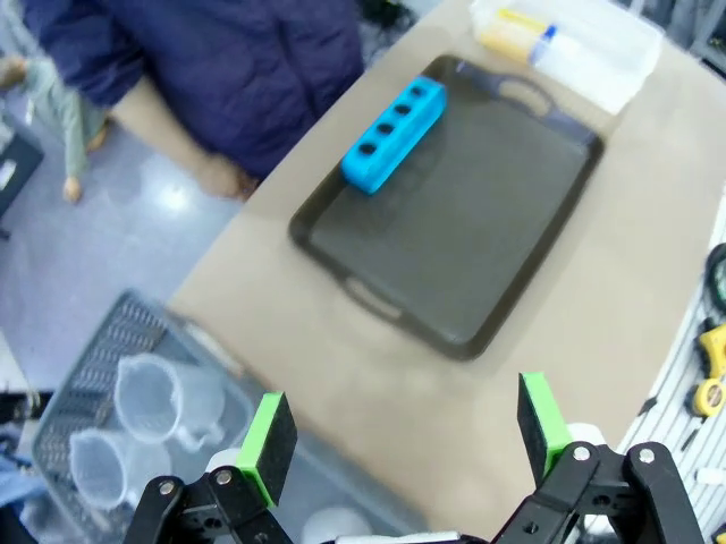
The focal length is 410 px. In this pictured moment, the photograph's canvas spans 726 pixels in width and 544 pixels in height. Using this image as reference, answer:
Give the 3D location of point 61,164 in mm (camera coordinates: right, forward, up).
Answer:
(-1797, 1896, 673)

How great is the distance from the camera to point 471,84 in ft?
1.872

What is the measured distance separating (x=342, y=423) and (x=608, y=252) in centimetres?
40.6

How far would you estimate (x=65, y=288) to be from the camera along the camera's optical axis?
5.422ft

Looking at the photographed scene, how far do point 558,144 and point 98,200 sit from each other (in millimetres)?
2060

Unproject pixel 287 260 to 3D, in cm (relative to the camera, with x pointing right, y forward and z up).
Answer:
(-10.3, 53.3, 2.4)

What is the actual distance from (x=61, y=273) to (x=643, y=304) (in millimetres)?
2258

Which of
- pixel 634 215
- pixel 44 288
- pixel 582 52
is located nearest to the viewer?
pixel 634 215

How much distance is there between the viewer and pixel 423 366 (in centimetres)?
47.6

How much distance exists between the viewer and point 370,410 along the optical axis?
0.470 m

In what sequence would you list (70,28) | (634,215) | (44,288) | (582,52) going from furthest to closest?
(44,288) > (582,52) > (634,215) > (70,28)

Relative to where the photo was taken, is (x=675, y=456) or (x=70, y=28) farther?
(x=675, y=456)

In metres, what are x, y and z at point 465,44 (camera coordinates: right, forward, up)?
(0.167, 0.601, 0.393)

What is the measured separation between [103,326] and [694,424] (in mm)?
888

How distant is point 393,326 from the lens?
0.493m

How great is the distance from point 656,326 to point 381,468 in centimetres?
39.6

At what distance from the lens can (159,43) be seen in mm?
425

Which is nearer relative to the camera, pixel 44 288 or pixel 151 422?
pixel 151 422

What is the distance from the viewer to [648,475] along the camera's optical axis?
68 millimetres

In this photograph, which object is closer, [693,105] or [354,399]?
[354,399]

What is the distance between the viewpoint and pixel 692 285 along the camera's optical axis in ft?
1.471

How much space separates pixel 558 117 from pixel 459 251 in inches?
10.28

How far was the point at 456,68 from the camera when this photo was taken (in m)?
0.573
